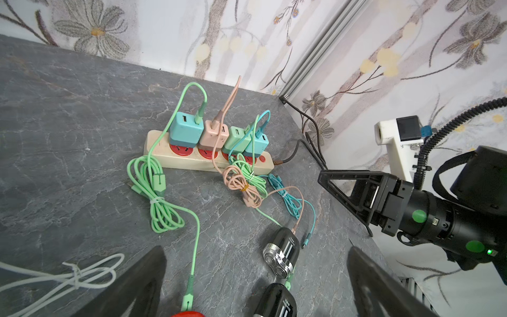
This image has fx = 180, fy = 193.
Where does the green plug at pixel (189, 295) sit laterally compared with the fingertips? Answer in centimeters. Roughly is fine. Should be 8 cm left.
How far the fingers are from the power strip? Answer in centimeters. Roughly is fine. It's 23 cm.
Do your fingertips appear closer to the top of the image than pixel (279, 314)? Yes.
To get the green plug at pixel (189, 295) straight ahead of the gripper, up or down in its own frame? You'd move down.
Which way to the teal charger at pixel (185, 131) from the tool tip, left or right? left
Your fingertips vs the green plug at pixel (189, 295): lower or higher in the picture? The fingertips are higher in the picture.
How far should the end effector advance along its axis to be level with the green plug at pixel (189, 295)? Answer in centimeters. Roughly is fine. Approximately 5 cm.
